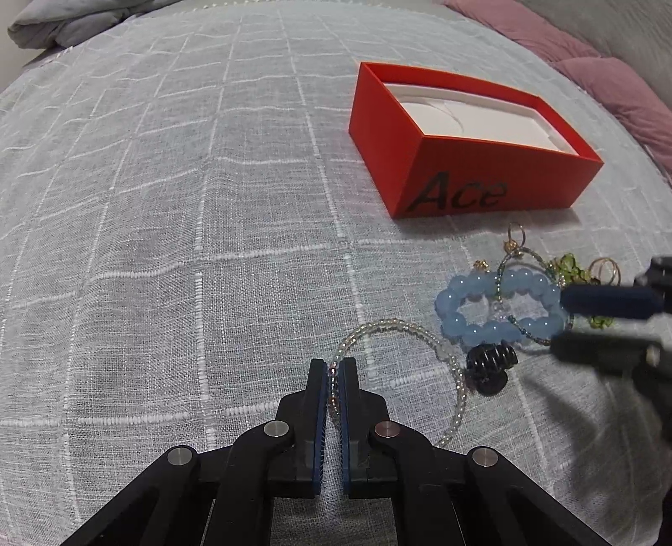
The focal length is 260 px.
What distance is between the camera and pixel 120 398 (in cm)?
9.0

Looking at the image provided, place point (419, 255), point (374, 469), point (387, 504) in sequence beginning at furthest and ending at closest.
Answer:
point (419, 255) > point (387, 504) > point (374, 469)

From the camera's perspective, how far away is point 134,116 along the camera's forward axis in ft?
0.57

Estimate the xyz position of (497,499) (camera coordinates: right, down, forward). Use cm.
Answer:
(3.6, 4.9, 4.7)

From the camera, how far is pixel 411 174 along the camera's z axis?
0.438 feet

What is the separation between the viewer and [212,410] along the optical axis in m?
0.10

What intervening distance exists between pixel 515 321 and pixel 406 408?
74mm

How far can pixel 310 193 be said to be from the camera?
0.513 ft

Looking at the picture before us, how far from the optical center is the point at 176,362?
0.338ft

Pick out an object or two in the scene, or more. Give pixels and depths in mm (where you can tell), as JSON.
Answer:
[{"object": "pink quilt", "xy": [588, 71]}, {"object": "open red box", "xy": [462, 180], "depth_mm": 143}, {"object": "thin teal-beaded strand", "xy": [526, 330]}, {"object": "white moulded liner", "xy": [462, 122], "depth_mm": 159}, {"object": "folded grey blanket", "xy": [63, 25]}, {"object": "small black coiled clip", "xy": [491, 365], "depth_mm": 114}]

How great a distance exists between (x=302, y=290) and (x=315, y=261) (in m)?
0.02

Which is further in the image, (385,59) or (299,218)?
(385,59)

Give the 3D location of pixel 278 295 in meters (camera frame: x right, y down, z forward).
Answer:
(-0.023, 0.006, 0.123)

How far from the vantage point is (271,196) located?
0.15 m

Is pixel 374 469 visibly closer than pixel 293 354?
Yes

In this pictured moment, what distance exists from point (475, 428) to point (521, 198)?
5.77 inches

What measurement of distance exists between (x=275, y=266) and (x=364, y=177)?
0.08 metres

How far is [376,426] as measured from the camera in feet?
0.25
